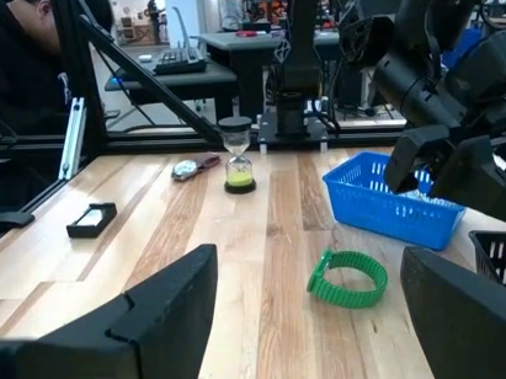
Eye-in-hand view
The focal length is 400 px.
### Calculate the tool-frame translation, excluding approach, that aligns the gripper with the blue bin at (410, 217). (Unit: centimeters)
13.3 cm right / 11.3 cm down

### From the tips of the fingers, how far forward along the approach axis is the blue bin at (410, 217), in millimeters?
288 mm

